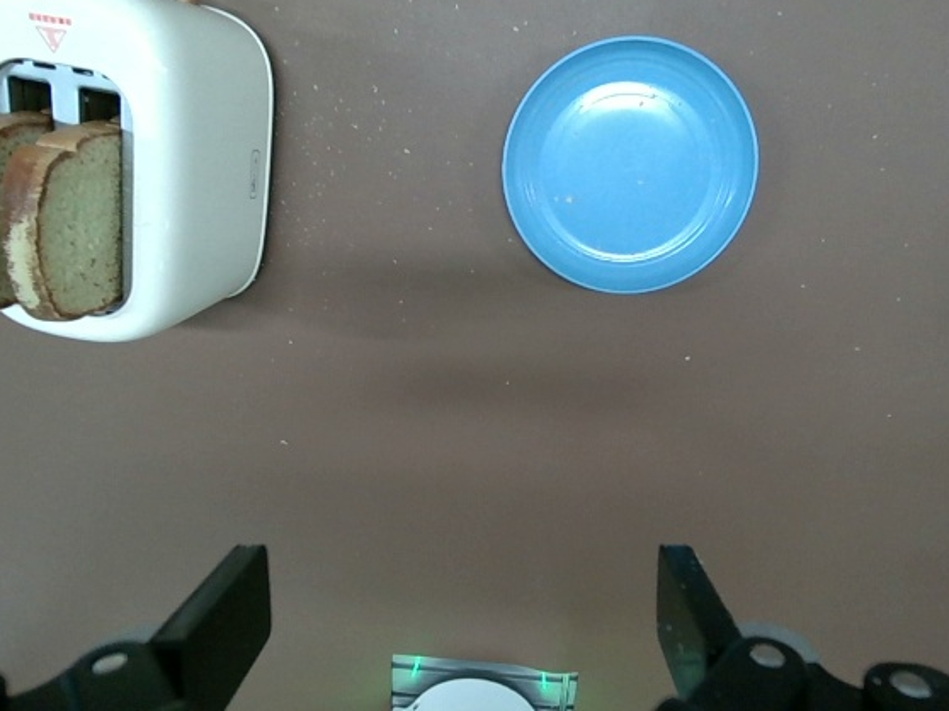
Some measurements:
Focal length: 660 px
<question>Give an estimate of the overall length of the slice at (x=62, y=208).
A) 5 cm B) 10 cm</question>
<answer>B</answer>
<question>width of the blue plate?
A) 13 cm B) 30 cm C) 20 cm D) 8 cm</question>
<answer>C</answer>
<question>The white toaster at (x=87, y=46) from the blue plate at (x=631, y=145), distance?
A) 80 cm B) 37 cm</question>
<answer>B</answer>
